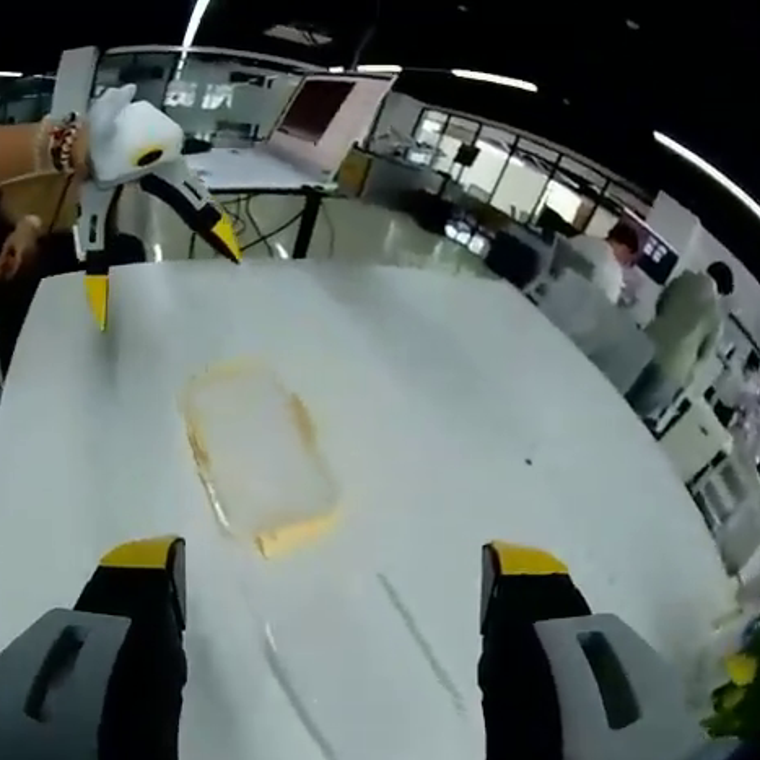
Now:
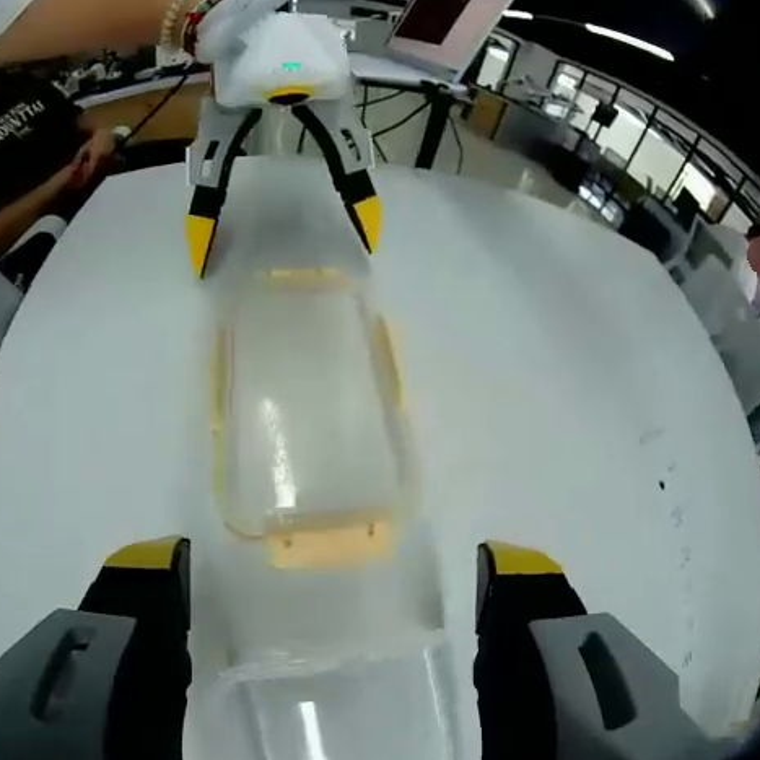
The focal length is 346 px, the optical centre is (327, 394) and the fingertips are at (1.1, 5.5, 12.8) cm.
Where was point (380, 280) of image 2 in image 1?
[287, 366]
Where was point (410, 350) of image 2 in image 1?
[318, 412]
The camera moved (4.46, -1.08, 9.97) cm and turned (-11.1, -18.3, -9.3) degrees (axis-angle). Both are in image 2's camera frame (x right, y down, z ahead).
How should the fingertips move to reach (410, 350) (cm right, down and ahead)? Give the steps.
Match in image 1: (318, 412)
Lens distortion: too large to triangulate
Depth by eye ≈ 23.6 cm
Right of the camera ≈ 5.9 cm
Down from the camera ≈ -3.1 cm
From the fingertips = (right, down, depth) − fingertips = (5.9, -3.1, 23.6) − (1.1, 5.5, 12.8) = (4.8, -8.6, 10.8) cm
Would closing now pinch that exact spot? no
